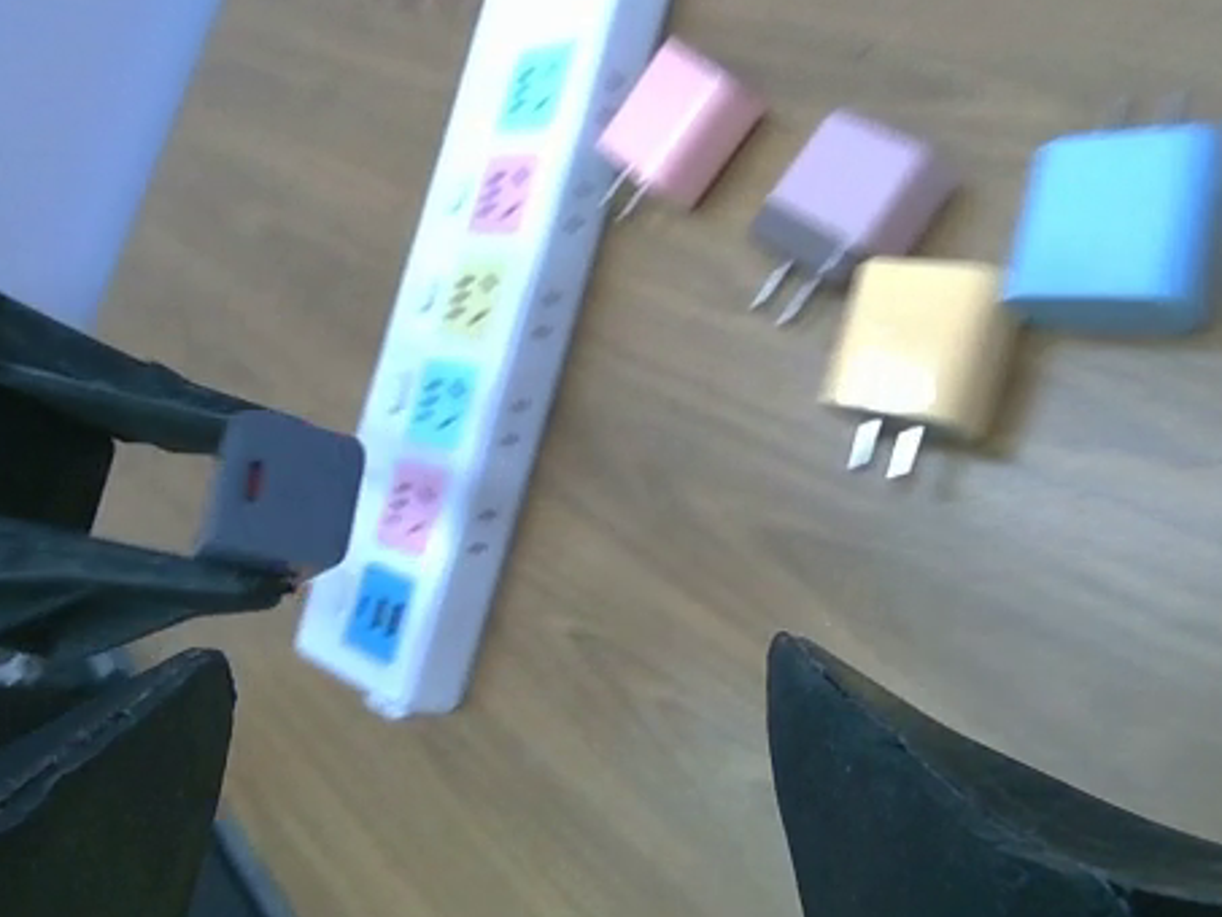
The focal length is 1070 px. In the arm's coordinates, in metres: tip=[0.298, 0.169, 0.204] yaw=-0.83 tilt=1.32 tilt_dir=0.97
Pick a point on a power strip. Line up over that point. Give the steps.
Power strip: at (473, 316)
Where the gripper would land: (996, 773)
Offset right in the picture ≈ -0.154 m
Offset up in the picture ≈ 0.183 m
Picture right, in the arm's axes = (cos(yaw), sin(yaw)) = (cos(-0.83), sin(-0.83)) = (0.675, -0.738)
Picture up, in the arm's axes = (-sin(yaw), cos(yaw)) = (0.738, 0.675)
Move = offset right * picture right + offset up * picture up = -0.154 * (0.675, -0.738) + 0.183 * (0.738, 0.675) = (0.031, 0.237) m
Goal = tip + move = (0.298, 0.169) + (0.031, 0.237) = (0.329, 0.406) m
Length of the move = sqrt(0.031^2 + 0.237^2) = 0.239 m
Lined up to begin with (within 0.02 m)? 0.239 >= 0.02, so no
